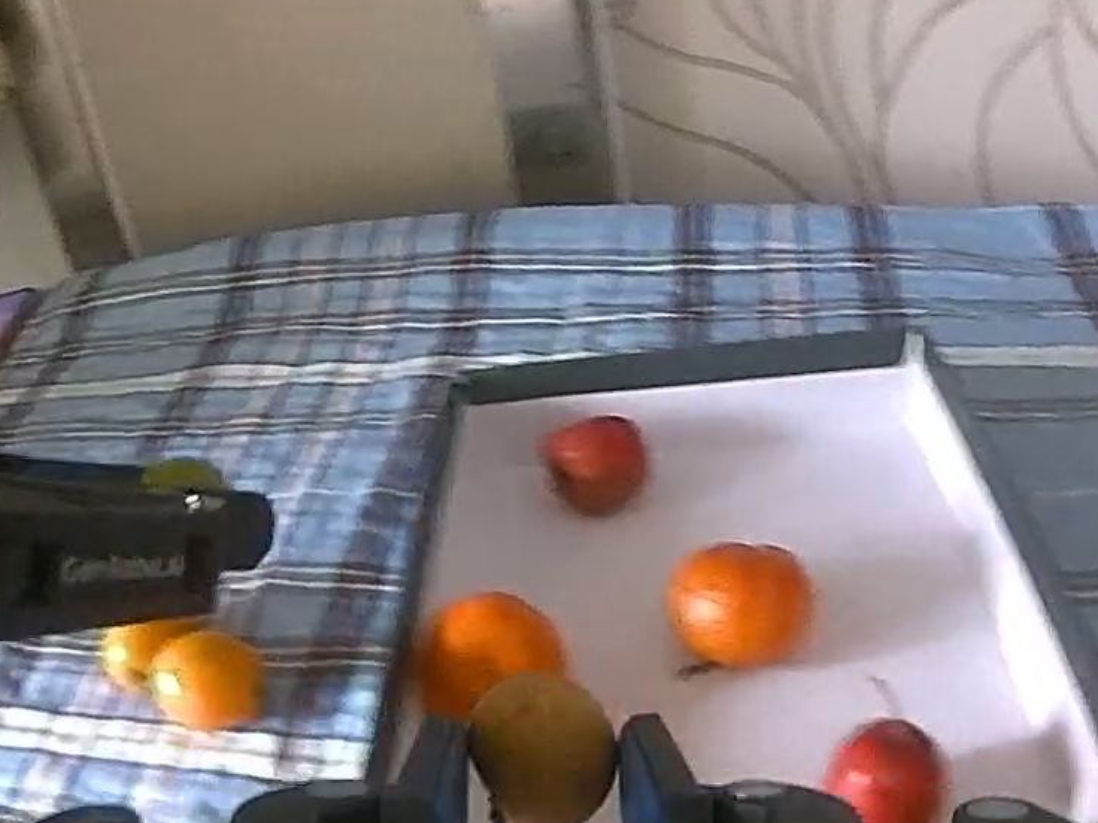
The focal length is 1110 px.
1. Ignore everything else; how wide is the red apple at <595, 459> (cm)? Roughly is fine.
3cm.
2. Which is further off, the red apple at <595, 459> or the dull brown egg-shaped fruit?
The red apple.
